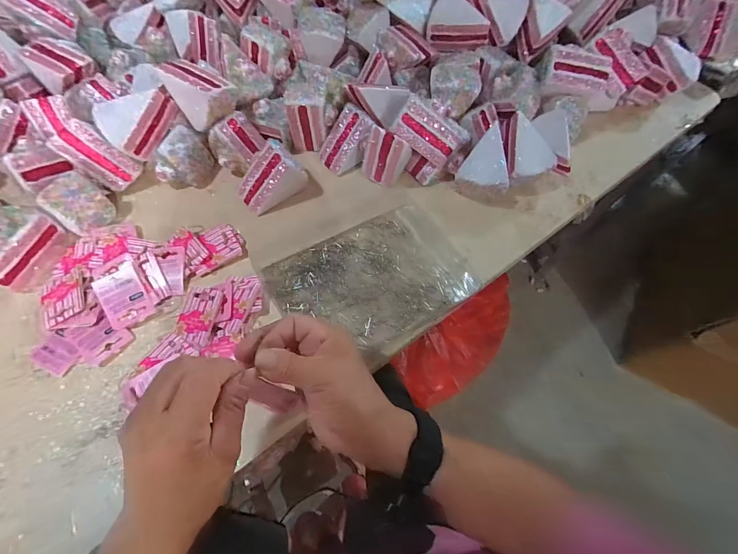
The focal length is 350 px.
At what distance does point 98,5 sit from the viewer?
0.629 meters

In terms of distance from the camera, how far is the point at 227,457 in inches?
8.75

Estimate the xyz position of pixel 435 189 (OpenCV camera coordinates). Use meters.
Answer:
(0.100, -0.131, 0.521)

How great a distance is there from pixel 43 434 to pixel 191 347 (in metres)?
0.153

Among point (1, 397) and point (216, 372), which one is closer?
point (216, 372)

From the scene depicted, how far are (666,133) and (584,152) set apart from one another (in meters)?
0.252

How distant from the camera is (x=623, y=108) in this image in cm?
66.9

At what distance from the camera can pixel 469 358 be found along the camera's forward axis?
119.9 centimetres

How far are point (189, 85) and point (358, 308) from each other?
1.173 ft

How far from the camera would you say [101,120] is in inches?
17.34

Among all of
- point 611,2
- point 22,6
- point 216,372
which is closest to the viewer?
point 216,372

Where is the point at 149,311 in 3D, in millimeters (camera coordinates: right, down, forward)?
(-254, 40, 402)

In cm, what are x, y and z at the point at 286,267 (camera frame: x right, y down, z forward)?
(-10.4, -1.2, 43.7)

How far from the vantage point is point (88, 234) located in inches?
17.29

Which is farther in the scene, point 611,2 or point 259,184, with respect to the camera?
point 611,2

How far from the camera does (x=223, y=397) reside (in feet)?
0.741

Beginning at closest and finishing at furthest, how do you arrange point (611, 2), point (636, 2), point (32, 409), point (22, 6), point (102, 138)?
point (32, 409)
point (102, 138)
point (22, 6)
point (611, 2)
point (636, 2)

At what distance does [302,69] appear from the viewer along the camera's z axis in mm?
542

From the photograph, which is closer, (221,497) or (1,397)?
(221,497)

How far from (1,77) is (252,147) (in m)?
0.356

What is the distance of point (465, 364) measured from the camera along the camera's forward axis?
3.931 ft

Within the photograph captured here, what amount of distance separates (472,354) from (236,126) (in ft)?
3.329

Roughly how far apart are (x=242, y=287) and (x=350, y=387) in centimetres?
22.1
